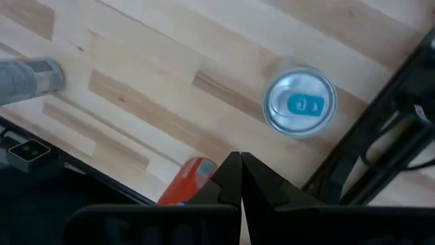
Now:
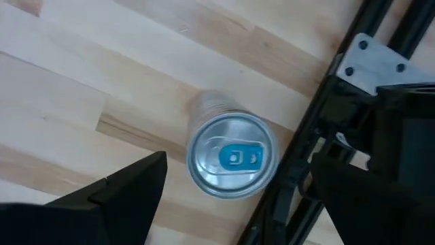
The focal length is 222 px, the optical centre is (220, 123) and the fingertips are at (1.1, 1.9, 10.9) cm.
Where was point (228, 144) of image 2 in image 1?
[295, 93]
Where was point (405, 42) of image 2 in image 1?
out of view
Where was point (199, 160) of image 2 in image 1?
[272, 104]
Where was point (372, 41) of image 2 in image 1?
out of view
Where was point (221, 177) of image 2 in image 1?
[288, 119]
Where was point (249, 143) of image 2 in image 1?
[313, 95]
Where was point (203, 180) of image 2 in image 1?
[274, 121]
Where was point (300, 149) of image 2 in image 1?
[372, 119]
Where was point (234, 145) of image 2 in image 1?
[300, 94]
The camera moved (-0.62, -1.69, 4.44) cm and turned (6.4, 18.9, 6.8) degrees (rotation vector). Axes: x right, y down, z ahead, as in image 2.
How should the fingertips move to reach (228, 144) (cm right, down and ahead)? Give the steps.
Match in image 1: (295, 93)
Lens distortion: small
Corrected for the turn = (295, 93) rotated by (-6.4, -18.9, -6.8) degrees = (217, 115)
Parallax in y = 115 - 144 = -29 px
Pixels from centre = 115 - 123 = -8 px
Depth = (focal length * move down - pixels from centre * move ahead) / parallax = (222 * (-1.69) - (-8) * 4.44) / (-29) = (-375.18 - (-35.52)) / (-29) = -339.66 / (-29) = 11.7 cm
Right of the camera = (x - centre x) * depth / focal length = (228 - 220) * 11.7 / 222 = 0.4 cm
Down from the camera = (y - centre y) * depth / focal length = (144 - 123) * 11.7 / 222 = 1.1 cm
From the fingertips = (right, down, depth) - fingertips = (0.4, 1.1, 11.7) - (1.1, 1.9, 10.9) = (-0.7, -0.8, 0.8) cm
If I closed now, would that point be between the fingertips? maybe
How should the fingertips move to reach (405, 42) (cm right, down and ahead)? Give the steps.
Match in image 1: out of view, so can't triangulate
Depth by eye: about 21.9 cm
Right of the camera: about 18.5 cm
Down from the camera: about -8.1 cm
From the fingertips = (right, down, depth) - fingertips = (18.5, -8.1, 21.9) - (1.1, 1.9, 10.9) = (17.4, -10.0, 11.0) cm
If I closed now, would that point be between the fingertips? no
